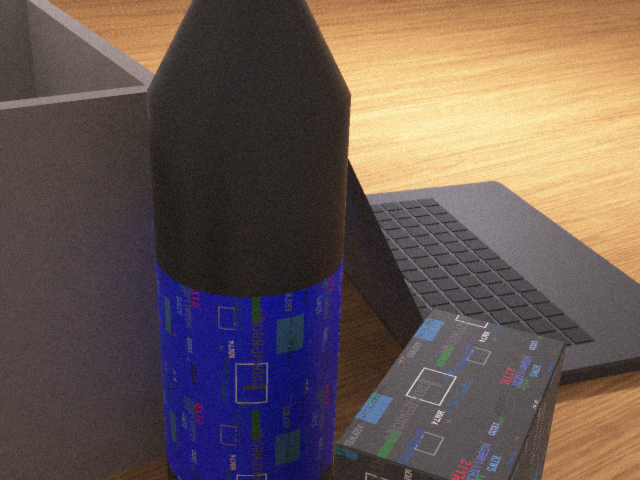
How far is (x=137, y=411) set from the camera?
487mm

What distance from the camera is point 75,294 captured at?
0.44 meters

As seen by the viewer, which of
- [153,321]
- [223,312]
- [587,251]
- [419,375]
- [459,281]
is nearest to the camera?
[419,375]

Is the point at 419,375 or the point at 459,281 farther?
the point at 459,281

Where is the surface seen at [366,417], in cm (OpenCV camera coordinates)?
(1.7, 6.4, 31.4)

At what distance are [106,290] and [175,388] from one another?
70mm

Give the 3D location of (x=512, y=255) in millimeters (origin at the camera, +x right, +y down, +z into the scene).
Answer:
(163, 13, 737)

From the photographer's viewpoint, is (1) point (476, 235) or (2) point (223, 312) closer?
(2) point (223, 312)

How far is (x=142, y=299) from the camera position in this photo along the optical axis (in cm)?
45.9

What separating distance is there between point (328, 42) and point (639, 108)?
52.8 centimetres

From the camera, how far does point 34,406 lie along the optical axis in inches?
17.78

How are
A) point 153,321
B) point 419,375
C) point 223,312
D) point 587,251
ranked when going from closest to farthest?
point 419,375 < point 223,312 < point 153,321 < point 587,251

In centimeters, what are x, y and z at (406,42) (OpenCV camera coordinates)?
(14.7, -33.5, 147.9)

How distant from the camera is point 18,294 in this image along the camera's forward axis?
0.42 metres

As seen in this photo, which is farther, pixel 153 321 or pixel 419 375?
pixel 153 321

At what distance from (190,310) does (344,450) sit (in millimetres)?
113

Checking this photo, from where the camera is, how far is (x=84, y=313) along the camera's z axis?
0.45m

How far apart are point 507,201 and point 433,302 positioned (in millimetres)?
223

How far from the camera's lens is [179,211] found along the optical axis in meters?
0.36

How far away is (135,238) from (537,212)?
0.48 metres

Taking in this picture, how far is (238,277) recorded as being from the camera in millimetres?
368

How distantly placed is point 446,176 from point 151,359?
52.2 cm

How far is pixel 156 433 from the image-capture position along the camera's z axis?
1.640ft
